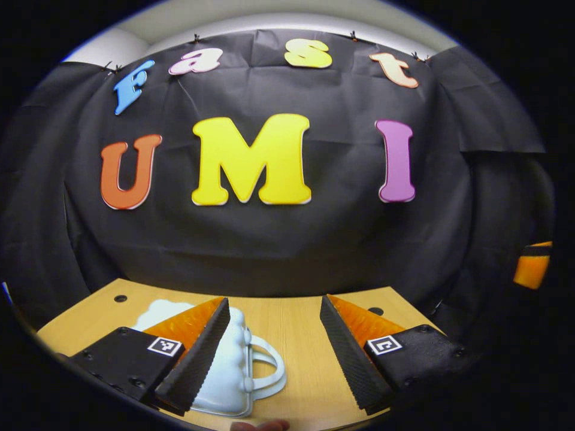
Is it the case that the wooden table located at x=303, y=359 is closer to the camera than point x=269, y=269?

Yes.

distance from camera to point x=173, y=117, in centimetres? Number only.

45.7

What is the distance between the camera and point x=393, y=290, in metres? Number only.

0.548

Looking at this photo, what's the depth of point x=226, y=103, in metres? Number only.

0.467

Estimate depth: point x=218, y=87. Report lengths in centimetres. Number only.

45.5

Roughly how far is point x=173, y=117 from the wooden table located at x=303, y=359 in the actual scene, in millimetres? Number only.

837

